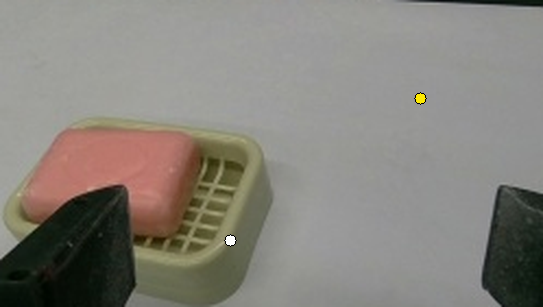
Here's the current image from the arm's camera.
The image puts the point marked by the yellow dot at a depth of 12.0 inches.
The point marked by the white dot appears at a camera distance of 8.2 inches.
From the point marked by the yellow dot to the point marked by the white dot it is 6.5 inches.
